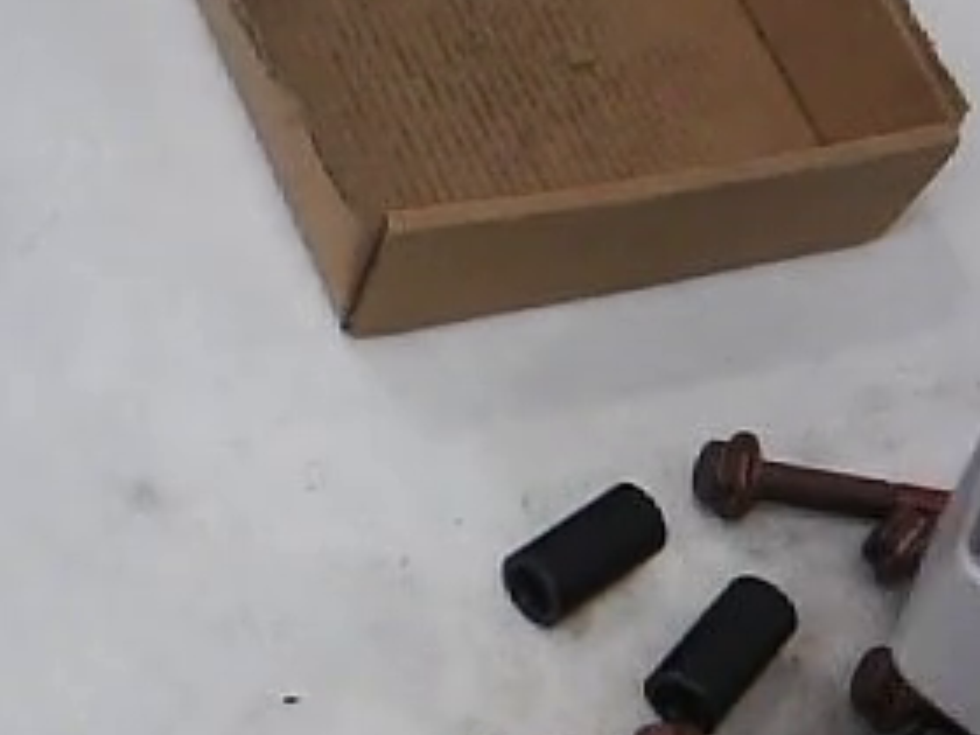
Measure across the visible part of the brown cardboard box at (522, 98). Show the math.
Physical size ≈ 17.4 cm
Endpoints: (243, 98), (960, 98)
Size in pixels = 960 - 243 = 717 px
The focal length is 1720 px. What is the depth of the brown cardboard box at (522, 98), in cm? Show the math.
Depth = focal length · physical size / size in pixels = 1720 · 17.4 / 717 = 41.7 cm
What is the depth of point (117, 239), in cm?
38.9
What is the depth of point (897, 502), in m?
0.397
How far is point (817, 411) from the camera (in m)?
0.418
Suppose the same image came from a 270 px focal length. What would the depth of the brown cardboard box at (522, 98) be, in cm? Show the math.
Depth = focal length · physical size / size in pixels = 270 · 17.4 / 717 = 6.6 cm
